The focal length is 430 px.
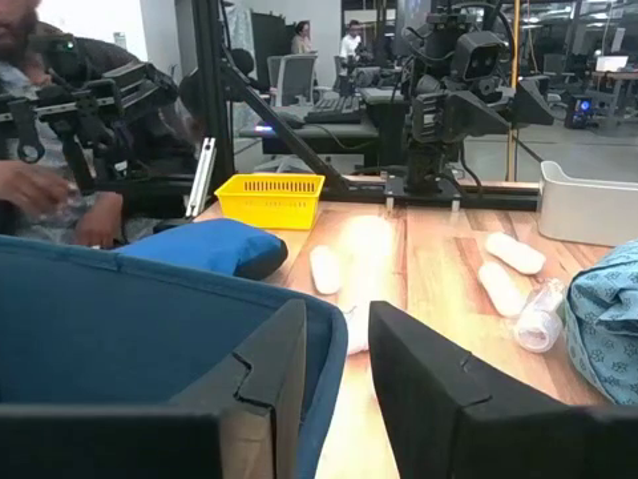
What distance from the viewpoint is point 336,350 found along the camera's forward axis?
0.534ft

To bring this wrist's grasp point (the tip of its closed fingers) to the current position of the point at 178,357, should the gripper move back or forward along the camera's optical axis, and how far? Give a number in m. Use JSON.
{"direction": "forward", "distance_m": 0.122}

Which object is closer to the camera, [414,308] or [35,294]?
[35,294]

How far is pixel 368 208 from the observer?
0.729 meters

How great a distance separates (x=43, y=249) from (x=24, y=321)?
0.054m

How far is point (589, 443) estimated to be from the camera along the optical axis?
36 millimetres

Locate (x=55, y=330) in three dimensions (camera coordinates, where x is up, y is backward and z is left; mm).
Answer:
(-56, -260, 163)

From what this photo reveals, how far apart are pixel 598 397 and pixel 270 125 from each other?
58.6cm

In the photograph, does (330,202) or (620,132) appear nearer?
(330,202)

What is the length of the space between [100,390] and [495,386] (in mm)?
260

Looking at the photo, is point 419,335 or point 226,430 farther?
point 419,335

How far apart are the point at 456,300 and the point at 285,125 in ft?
1.398

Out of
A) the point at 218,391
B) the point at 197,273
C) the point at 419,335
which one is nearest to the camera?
the point at 218,391

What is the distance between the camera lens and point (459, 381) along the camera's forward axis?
0.066 metres

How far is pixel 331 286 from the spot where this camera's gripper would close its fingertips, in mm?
354

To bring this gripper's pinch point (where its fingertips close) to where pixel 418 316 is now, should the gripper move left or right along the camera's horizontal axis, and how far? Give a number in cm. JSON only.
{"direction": "right", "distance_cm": 8.9}

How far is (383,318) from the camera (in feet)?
0.303

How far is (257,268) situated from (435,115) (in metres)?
0.345

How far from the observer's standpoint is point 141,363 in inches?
9.52

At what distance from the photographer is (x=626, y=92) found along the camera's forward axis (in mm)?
4367

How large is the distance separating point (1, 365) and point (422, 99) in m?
0.559

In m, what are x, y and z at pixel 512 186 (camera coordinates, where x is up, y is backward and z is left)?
(0.094, -0.790, -0.347)

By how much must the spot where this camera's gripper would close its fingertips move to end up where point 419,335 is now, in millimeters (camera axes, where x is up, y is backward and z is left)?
(1, 26, -12)

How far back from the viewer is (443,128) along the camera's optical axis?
2.026ft

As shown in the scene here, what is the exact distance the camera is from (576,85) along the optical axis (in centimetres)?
446.6

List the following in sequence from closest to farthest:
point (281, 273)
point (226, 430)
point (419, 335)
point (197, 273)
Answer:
1. point (226, 430)
2. point (419, 335)
3. point (197, 273)
4. point (281, 273)

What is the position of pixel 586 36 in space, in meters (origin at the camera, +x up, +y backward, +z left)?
(1.990, -4.321, -2.625)
